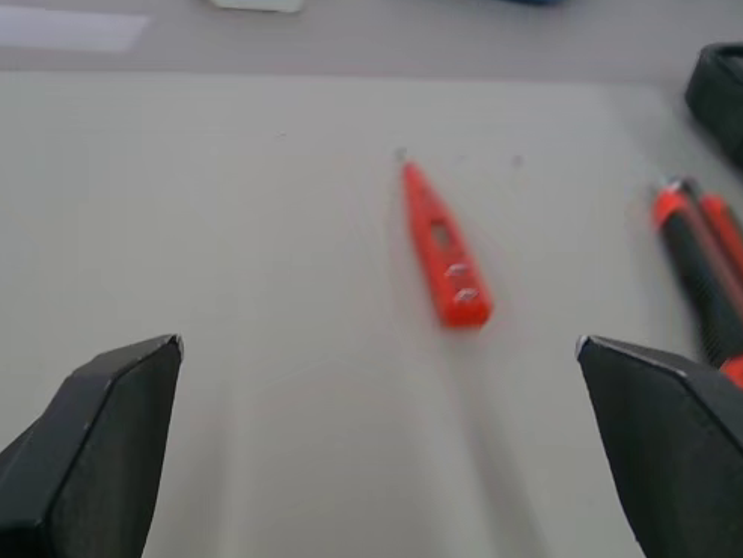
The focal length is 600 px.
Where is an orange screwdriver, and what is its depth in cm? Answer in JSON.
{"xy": [443, 248], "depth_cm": 21.8}
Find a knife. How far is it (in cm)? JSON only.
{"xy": [734, 296], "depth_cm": 20.5}
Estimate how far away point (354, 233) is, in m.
0.23
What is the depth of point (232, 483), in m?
0.16
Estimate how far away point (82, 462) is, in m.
0.06
